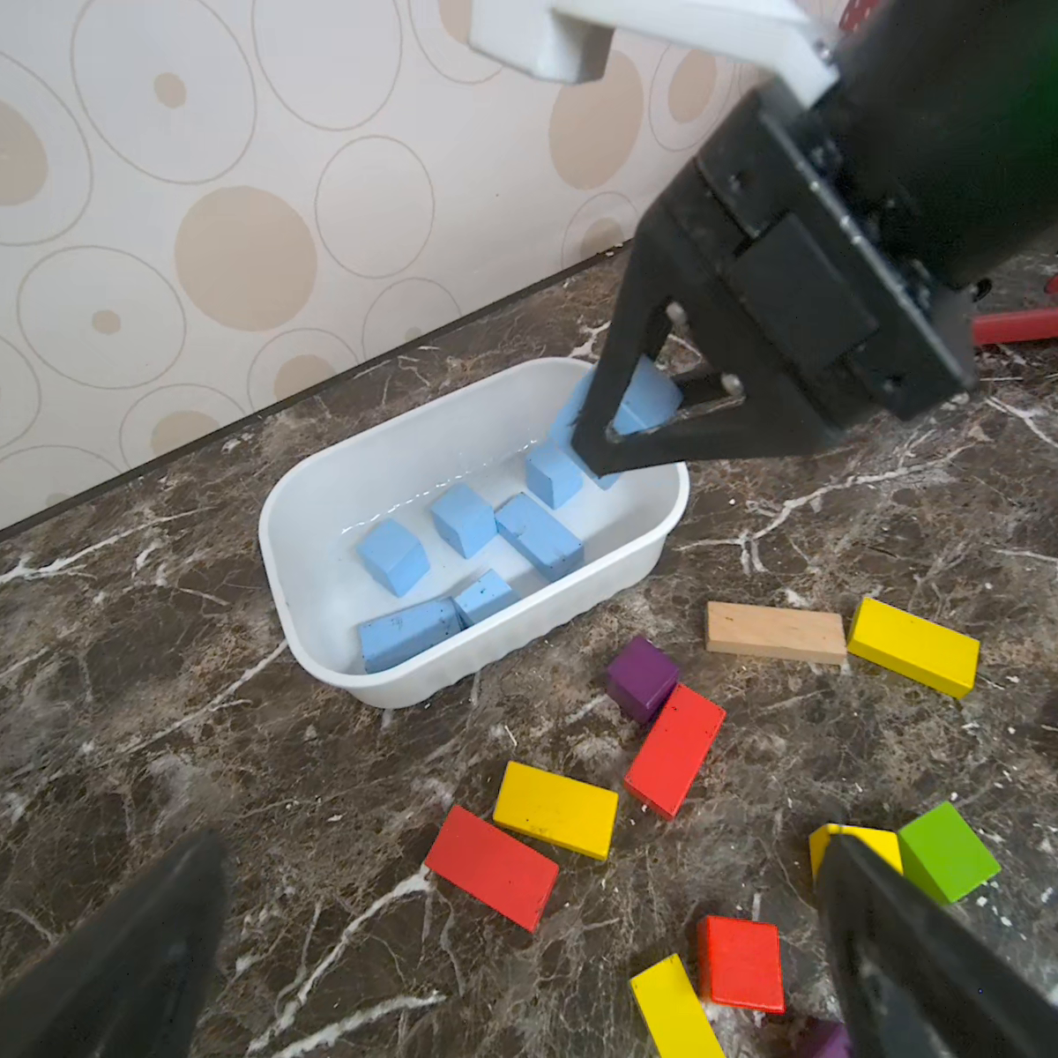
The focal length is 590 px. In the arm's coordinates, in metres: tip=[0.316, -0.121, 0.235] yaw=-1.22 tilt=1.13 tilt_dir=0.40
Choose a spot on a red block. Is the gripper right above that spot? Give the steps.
Red block: at (493, 865)
Going straight down, the gripper lands at: (575, 959)
Error right in the picture: about -0.037 m
Error up in the picture: about 0.035 m
Picture right, in the arm's axes = (cos(yaw), sin(yaw)) = (cos(-1.22), sin(-1.22)) = (0.344, -0.939)
Picture up, in the arm's axes = (-sin(yaw), cos(yaw)) = (0.939, 0.344)
Move = error right * picture right + error up * picture up = -0.037 * (0.344, -0.939) + 0.035 * (0.939, 0.344) = (0.020, 0.047) m
New position = tip + move = (0.316, -0.121) + (0.020, 0.047) = (0.336, -0.074) m
Length of the move = sqrt(0.020^2 + 0.047^2) = 0.051 m
Lined up (within 0.02 m)? 0.051 >= 0.02, so no
